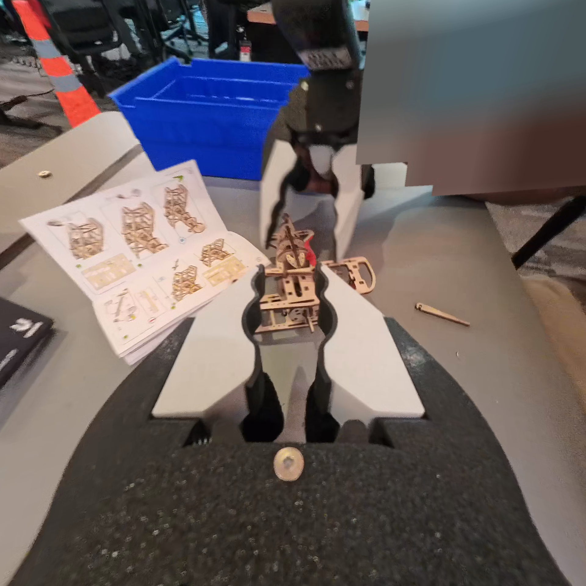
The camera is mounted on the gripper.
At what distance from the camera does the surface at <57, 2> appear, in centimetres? 156.7 cm
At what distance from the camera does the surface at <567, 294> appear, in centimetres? 30.2 cm
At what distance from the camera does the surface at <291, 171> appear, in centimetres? 23.4 cm
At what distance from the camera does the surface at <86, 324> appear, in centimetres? 23.6 cm
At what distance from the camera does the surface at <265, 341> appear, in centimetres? 23.2 cm
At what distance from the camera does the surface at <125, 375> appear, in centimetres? 21.0 cm
